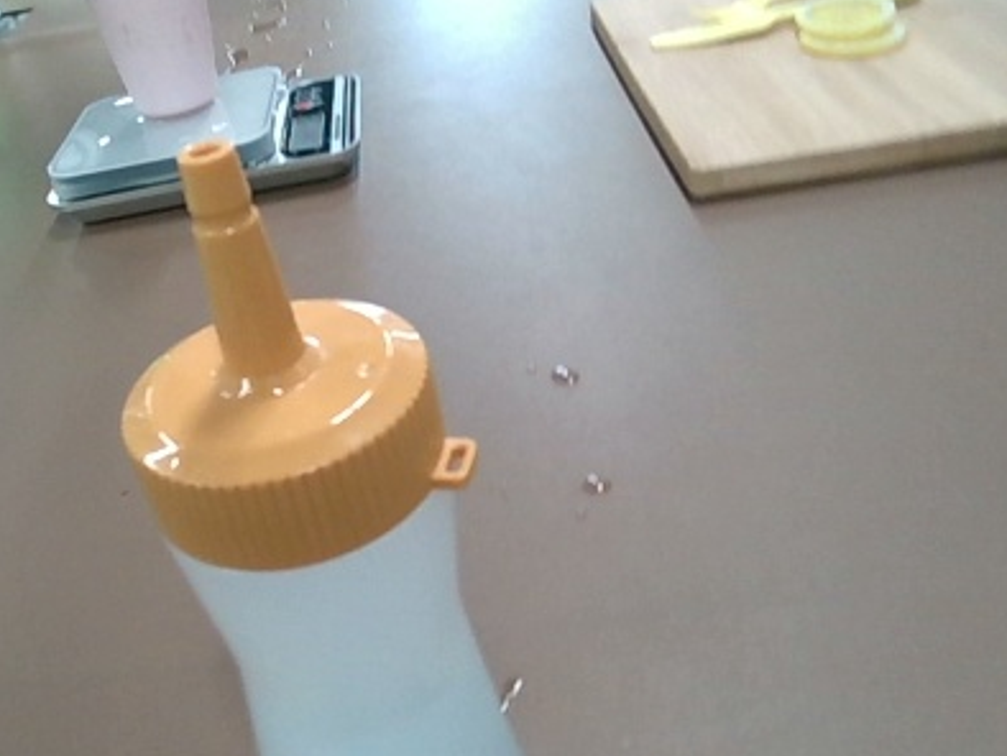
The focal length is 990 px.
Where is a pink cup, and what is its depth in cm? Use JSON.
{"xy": [149, 6], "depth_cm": 60.1}
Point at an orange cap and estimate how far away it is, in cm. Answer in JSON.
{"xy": [287, 440], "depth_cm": 14.9}
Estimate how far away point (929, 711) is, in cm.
26.7
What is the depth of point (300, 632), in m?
0.166
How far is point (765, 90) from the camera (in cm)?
56.6
